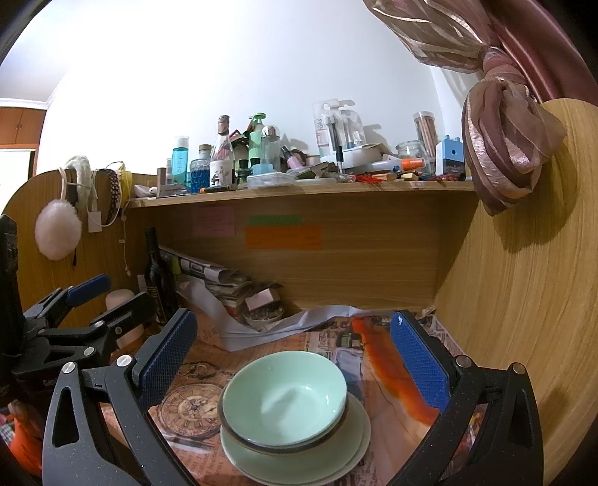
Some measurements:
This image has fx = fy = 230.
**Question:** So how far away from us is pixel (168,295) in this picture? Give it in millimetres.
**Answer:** 458 millimetres

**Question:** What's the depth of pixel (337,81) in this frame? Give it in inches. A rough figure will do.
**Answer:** 20 inches

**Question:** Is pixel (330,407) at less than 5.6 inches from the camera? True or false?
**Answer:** false

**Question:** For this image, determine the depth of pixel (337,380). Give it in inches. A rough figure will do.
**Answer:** 10 inches

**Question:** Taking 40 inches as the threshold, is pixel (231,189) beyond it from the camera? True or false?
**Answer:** false

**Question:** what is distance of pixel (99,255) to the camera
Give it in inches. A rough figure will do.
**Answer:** 16 inches

